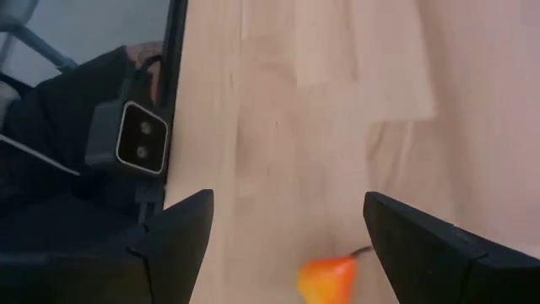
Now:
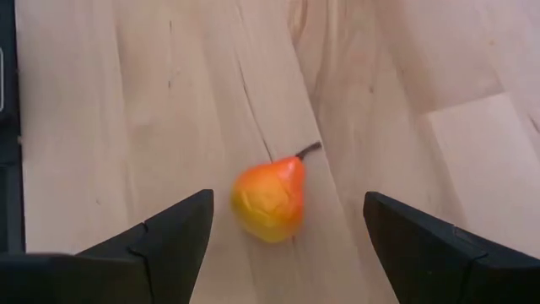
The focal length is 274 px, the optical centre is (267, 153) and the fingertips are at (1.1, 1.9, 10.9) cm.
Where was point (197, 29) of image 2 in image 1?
[296, 132]
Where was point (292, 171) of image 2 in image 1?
[344, 273]
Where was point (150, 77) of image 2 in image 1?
[255, 162]
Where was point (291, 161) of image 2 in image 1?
[346, 262]
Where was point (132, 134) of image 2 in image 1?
[236, 204]
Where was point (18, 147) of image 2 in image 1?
[162, 192]
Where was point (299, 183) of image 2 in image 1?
[349, 283]
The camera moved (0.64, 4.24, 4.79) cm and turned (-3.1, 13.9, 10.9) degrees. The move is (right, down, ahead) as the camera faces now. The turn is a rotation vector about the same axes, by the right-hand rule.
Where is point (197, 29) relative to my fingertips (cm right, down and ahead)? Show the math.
Same point in image 1: (296, 132)
Lens distortion: small
With the camera's turn undone = (296, 132) rotated by (3.1, -13.9, -10.9) degrees = (224, 118)
Parallax in y = 118 - 29 = 89 px
Pixels from centre = 118 - 153 = -35 px
Depth = (focal length * move down - pixels from centre * move ahead) / parallax = (274 * 4.24 - (-35) * 4.79) / 89 = (1161.76 - (-167.65)) / 89 = 1329.41 / 89 = 14.9 cm
Right of the camera = (x - centre x) * depth / focal length = (197 - 267) * 14.9 / 274 = -3.8 cm
Down from the camera = (y - centre y) * depth / focal length = (29 - 153) * 14.9 / 274 = -6.7 cm
From the fingertips = (right, down, depth) - fingertips = (-3.8, -6.7, 14.9) - (1.1, 1.9, 10.9) = (-4.9, -8.6, 4.0) cm
Would the fingertips close on that exact spot? no
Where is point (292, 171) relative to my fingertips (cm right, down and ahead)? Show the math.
Same point in image 1: (344, 273)
Lens distortion: small
With the camera's turn undone = (344, 273) rotated by (3.1, -13.9, -10.9) degrees = (293, 241)
Parallax in y = 241 - 171 = 70 px
Pixels from centre = 241 - 153 = 88 px
Depth = (focal length * move down - pixels from centre * move ahead) / parallax = (274 * 4.24 - 88 * 4.79) / 70 = (1161.76 - 421.52) / 70 = 740.24 / 70 = 10.6 cm
Right of the camera = (x - centre x) * depth / focal length = (292 - 267) * 10.6 / 274 = 1.0 cm
Down from the camera = (y - centre y) * depth / focal length = (171 - 153) * 10.6 / 274 = 0.7 cm
From the fingertips = (right, down, depth) - fingertips = (1.0, 0.7, 10.6) - (1.1, 1.9, 10.9) = (-0.1, -1.2, -0.3) cm
Would the fingertips close on that exact spot? maybe
